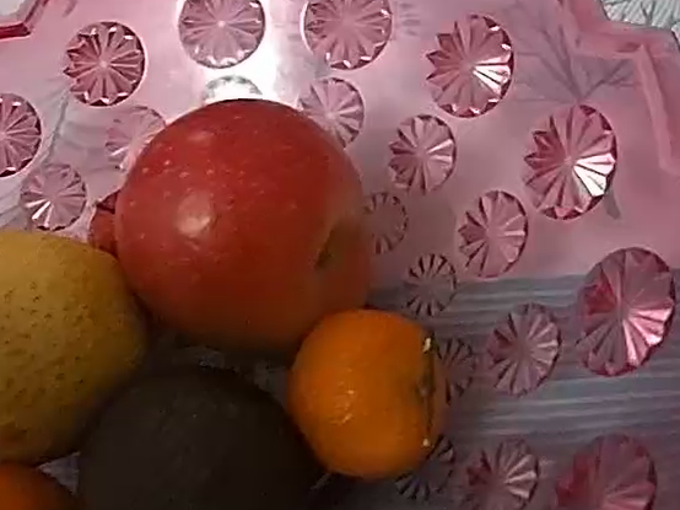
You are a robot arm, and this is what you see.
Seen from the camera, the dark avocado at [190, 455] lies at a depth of 15 centimetres.
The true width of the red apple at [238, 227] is 6 centimetres.
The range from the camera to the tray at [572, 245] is 17 centimetres.
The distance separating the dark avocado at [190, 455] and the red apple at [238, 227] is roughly 5 centimetres.
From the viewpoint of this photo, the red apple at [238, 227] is 17 centimetres away.
